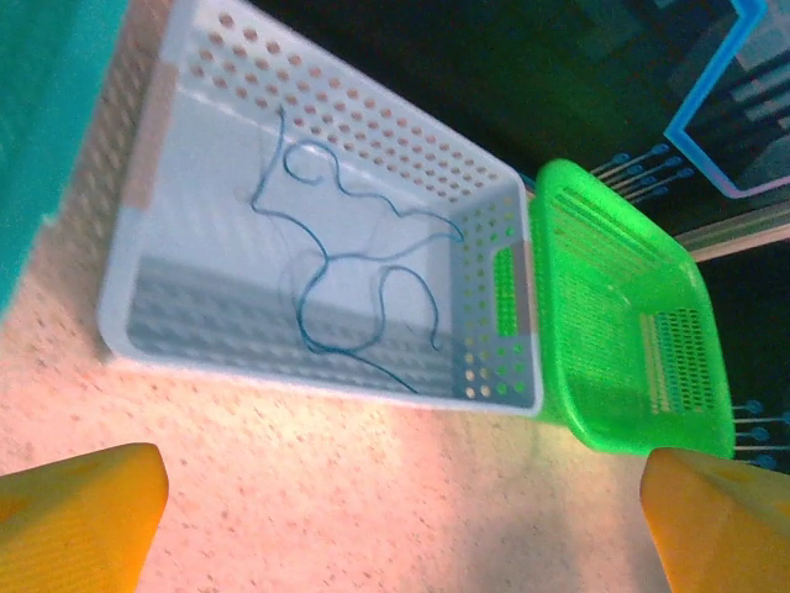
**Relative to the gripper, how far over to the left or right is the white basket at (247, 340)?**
99 mm left

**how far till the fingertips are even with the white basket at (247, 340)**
roughly 192 mm

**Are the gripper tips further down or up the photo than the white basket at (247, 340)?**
down

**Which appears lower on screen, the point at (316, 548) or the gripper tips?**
the point at (316, 548)

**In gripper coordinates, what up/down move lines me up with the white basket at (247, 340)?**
92 mm down

